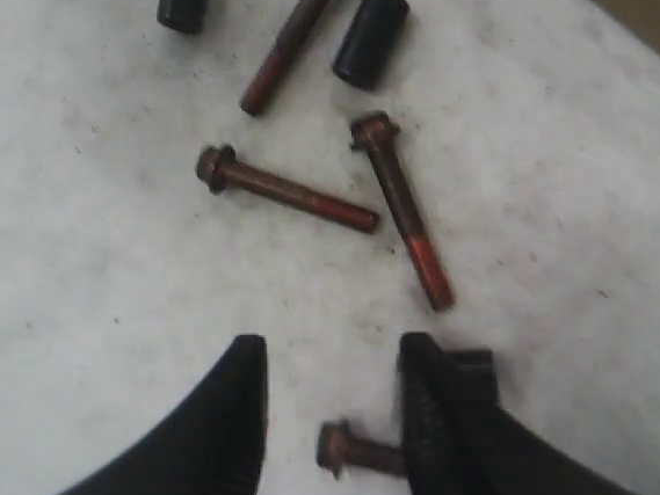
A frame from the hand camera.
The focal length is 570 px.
**Does the camera see the surface at (x=633, y=390) from a shorter distance than the surface at (x=147, y=239)? Yes or no?**
yes

**For this image, determine the depth of the surface at (x=288, y=372). Reply in plain English.**
About 227 millimetres.

**At what distance from the camera does the surface at (x=92, y=238) appear? Reply in plain English.**
About 249 millimetres from the camera.

**500 millimetres — is the surface at (x=124, y=64) closer than that to the camera? Yes or no?**
yes

**Report the depth value at the surface at (x=281, y=27). Reply in plain English.**
Maybe 227 millimetres.

**Checking: how far is the surface at (x=190, y=166) from my camera right now? Reply in plain English.**
About 238 millimetres from the camera.

**Now find how far the surface at (x=124, y=64) is from the surface at (x=92, y=238). Reply in plain English.**
Somewhere around 77 millimetres.

